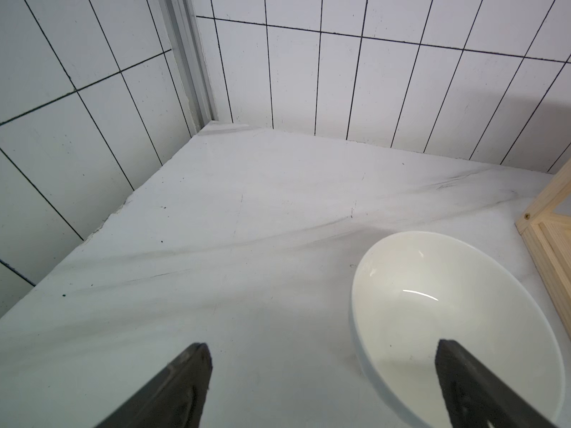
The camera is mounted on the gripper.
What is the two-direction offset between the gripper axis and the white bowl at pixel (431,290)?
9.0 cm right, 4.5 cm down

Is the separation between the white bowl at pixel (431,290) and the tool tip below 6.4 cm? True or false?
false

